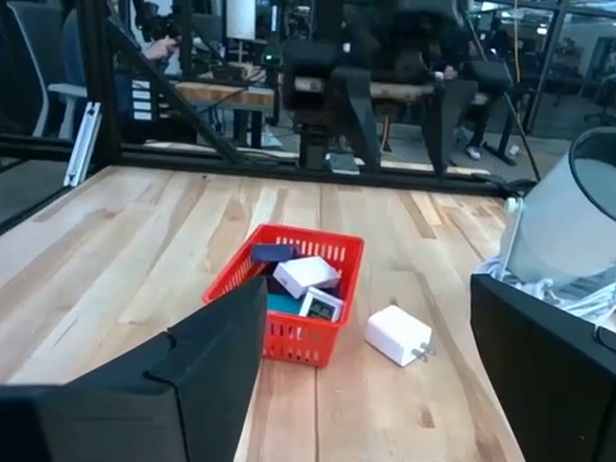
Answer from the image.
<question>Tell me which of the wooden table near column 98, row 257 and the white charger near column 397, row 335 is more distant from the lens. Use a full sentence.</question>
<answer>Comparing the wooden table near column 98, row 257 with the white charger near column 397, row 335, the object at greater depth is the wooden table.</answer>
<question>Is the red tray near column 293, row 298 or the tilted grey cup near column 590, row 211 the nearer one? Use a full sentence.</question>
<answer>In the depth comparison of the red tray near column 293, row 298 and the tilted grey cup near column 590, row 211, the closer one is the tilted grey cup.</answer>
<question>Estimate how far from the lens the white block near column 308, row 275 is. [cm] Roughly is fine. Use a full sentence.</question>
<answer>Measured from the camera, the white block near column 308, row 275 is 39 centimeters away.</answer>
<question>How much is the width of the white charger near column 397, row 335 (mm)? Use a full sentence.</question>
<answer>The estimated width of the white charger near column 397, row 335 is 58 millimeters.</answer>
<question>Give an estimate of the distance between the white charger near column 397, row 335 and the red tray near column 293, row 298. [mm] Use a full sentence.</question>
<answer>The Euclidean distance from the white charger near column 397, row 335 to the red tray near column 293, row 298 measures 102 millimeters.</answer>
